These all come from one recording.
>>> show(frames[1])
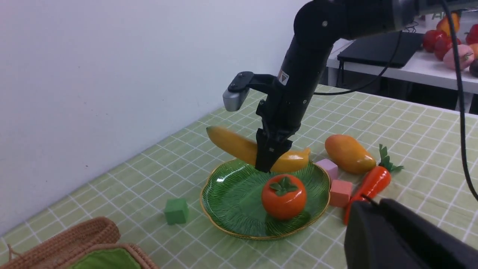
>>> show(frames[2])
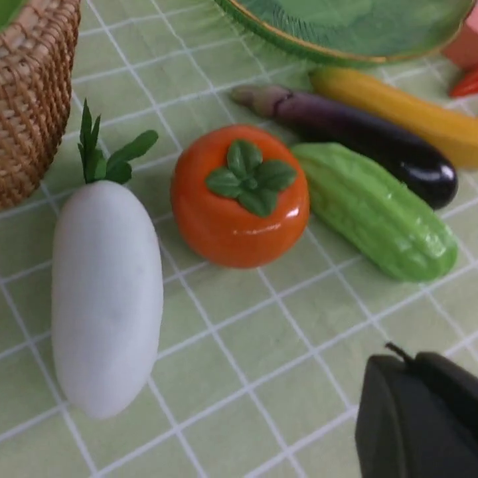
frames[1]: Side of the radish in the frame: right.
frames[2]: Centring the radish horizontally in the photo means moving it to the right.
